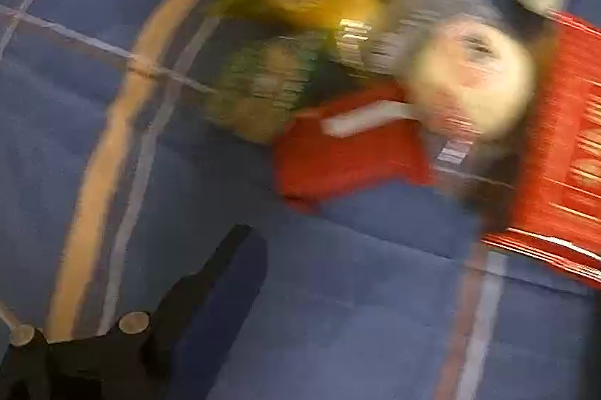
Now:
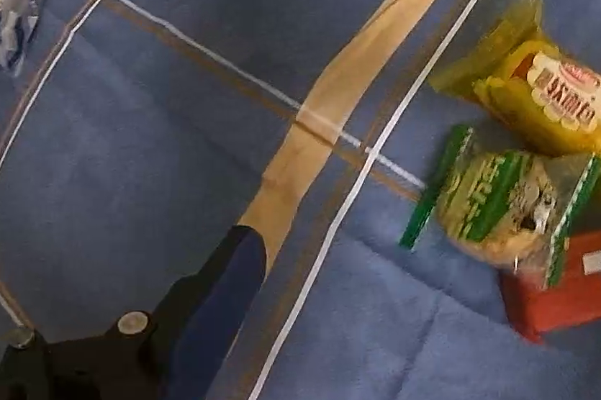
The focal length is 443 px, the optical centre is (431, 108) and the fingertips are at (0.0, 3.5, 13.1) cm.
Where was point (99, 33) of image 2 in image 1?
[16, 46]
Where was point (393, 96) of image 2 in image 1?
[194, 31]
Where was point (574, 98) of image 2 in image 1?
out of view
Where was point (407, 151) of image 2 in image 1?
[205, 70]
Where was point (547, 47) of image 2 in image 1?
out of view
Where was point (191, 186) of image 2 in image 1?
[68, 136]
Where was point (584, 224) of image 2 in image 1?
[321, 90]
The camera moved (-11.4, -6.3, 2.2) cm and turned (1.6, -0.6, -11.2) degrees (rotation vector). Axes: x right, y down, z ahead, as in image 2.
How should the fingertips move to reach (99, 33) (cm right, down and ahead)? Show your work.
Same point in image 1: (16, 46)
Lens distortion: too large to triangulate
Estimated depth ≈ 23.0 cm
Right of the camera ≈ -22.0 cm
Down from the camera ≈ -5.0 cm
Offset = (right, down, depth) − fingertips = (-22.0, -5.0, 23.0) − (0.0, 3.5, 13.1) = (-22.0, -8.5, 9.9) cm
Is that point where the fingertips would close? no
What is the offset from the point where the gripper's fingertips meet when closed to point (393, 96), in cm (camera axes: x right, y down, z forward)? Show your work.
Same point in image 1: (194, 31)
Lens distortion: too large to triangulate
Estimated depth ≈ 22.7 cm
Right of the camera = (x − centre x) × depth / focal length = (393 − 431) × 22.7 / 443 = -1.9 cm
Down from the camera = (y − centre y) × depth / focal length = (96 − 108) × 22.7 / 443 = -0.6 cm
Offset = (right, down, depth) − fingertips = (-1.9, -0.6, 22.7) − (0.0, 3.5, 13.1) = (-1.9, -4.1, 9.6) cm
Is that point where the fingertips would close? no
